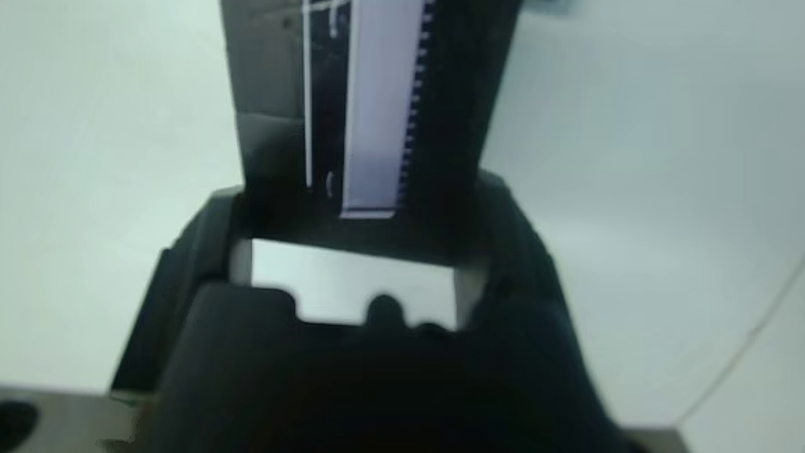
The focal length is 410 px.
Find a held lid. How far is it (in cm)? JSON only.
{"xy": [364, 21], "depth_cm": 7.6}
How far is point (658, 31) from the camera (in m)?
0.173
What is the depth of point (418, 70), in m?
0.081
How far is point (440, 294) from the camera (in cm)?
20.3
